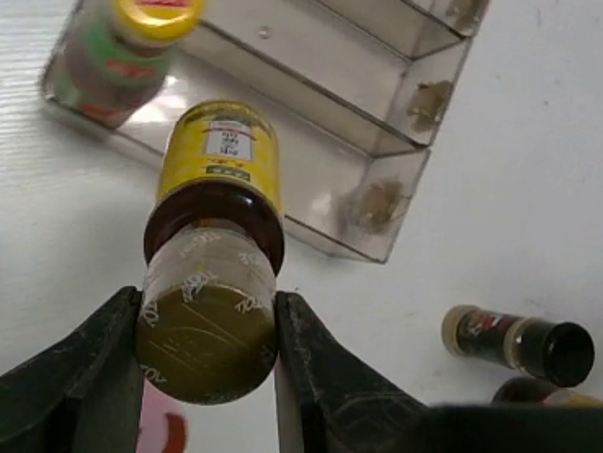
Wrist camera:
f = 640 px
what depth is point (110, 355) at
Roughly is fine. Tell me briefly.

I'd estimate 0.10 m.

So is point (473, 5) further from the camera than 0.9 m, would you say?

No

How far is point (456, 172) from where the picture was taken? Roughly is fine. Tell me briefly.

Depth: 0.51 m.

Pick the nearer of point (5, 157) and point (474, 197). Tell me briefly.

Point (5, 157) is closer.

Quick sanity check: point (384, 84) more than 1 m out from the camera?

No

